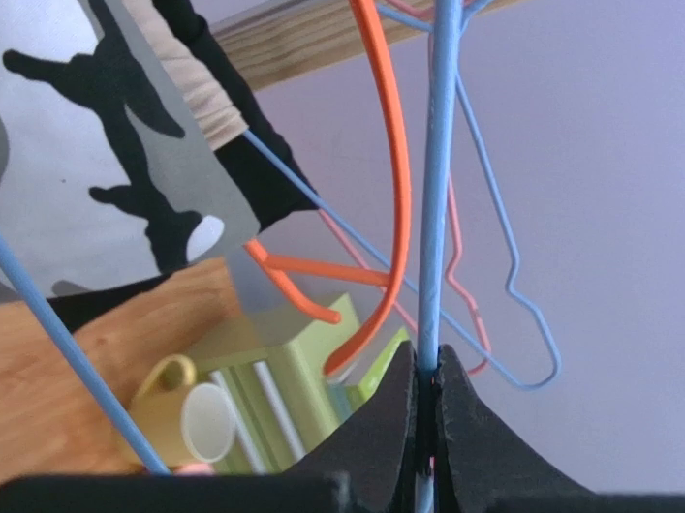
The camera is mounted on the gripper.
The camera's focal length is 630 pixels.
Quick one: depth of the wooden rail seen at (296, 39)? Report lengths in inches. Leave out the unit. 19.6
I'd like the distance from the camera to the spot at pixel (499, 357). Report lengths in inches. Leave out the unit. 34.4
The spot at pixel (98, 345) — depth? Report lengths in inches. Leave out the unit. 28.1
Camera-to-spot at pixel (504, 298) range? Report lengths in inches. Leave out the unit. 33.6
Tell me the distance from the viewpoint to the spot at pixel (267, 363). Report lengths in inches. Leave out the unit. 28.5
What's the camera depth reading for the spot at pixel (439, 382)? Report lengths in inches. Leave out the unit. 4.3
